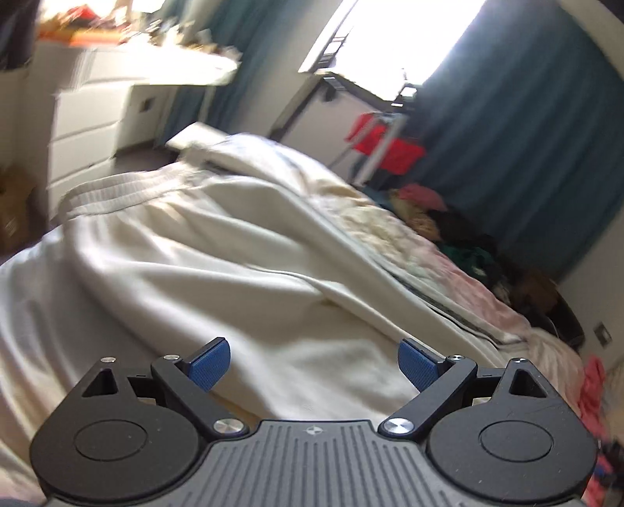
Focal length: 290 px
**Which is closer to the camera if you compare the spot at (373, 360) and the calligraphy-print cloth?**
I can't see the calligraphy-print cloth here.

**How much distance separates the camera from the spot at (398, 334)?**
The spot at (398, 334) sits 40.8 centimeters from the camera.

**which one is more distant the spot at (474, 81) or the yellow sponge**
I don't see the yellow sponge anywhere in the frame.

